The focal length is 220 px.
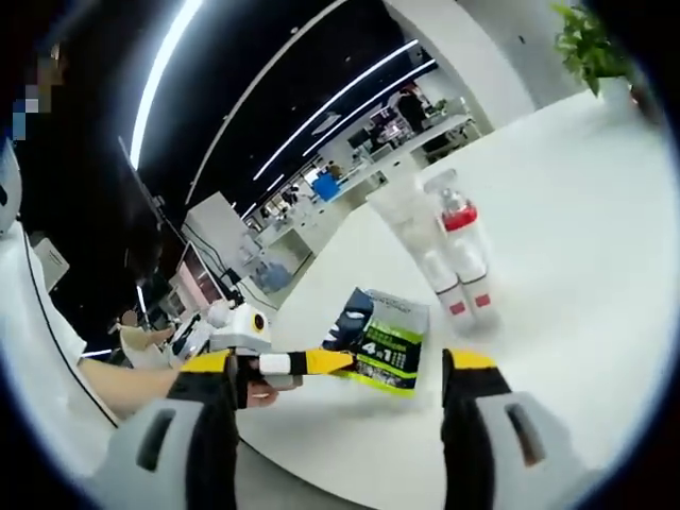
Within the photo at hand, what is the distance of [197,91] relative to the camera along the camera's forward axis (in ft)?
5.444

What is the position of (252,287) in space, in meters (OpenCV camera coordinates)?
(-0.877, 0.341, 2.151)

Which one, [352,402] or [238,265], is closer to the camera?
[352,402]

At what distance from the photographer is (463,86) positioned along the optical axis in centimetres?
168.4

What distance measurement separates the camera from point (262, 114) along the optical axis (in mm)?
3112

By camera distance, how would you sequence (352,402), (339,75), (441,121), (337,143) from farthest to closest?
1. (337,143)
2. (339,75)
3. (441,121)
4. (352,402)

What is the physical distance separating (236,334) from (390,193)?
23.4 centimetres

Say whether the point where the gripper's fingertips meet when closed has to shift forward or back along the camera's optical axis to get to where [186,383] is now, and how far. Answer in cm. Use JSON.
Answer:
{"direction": "back", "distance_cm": 6.5}

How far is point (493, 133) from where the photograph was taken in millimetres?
730

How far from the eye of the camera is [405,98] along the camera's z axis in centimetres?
310.0

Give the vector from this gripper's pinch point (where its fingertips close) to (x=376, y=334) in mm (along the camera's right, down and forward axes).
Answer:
(35, 40, 125)

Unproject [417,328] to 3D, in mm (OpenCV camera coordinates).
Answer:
(101, 95, 261)

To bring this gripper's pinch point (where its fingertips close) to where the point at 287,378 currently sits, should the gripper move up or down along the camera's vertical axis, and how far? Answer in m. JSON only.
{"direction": "down", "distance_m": 0.080}

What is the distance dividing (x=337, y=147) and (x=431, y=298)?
18.368 feet

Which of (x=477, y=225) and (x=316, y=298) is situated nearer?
(x=477, y=225)

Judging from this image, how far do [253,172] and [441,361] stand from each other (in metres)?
5.495

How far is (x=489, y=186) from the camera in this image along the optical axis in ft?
1.435

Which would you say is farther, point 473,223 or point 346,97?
point 346,97

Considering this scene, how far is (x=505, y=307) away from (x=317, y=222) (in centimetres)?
292.4

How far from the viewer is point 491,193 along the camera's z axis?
408 mm

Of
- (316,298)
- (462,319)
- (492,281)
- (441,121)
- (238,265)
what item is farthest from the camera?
(238,265)

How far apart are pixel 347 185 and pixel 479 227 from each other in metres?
2.971

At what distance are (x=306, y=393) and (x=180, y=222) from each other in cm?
539.9

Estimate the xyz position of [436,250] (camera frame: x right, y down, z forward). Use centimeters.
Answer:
(9.3, -0.4, 19.7)

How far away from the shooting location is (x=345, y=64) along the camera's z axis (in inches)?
111.81

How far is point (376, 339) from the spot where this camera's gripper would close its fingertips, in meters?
0.132

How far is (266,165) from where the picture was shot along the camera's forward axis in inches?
189.56
